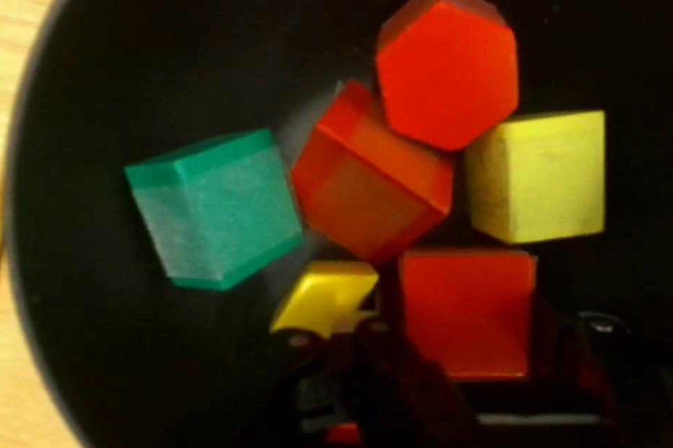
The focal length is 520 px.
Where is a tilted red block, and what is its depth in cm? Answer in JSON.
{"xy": [369, 174], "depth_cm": 13.4}
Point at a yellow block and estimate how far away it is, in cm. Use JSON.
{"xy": [551, 179], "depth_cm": 13.4}
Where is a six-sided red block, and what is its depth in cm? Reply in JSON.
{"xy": [448, 79], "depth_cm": 12.6}
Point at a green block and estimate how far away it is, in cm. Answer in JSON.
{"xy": [227, 214], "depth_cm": 13.0}
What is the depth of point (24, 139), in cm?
10.8
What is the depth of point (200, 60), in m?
0.135
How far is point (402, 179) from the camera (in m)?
0.132
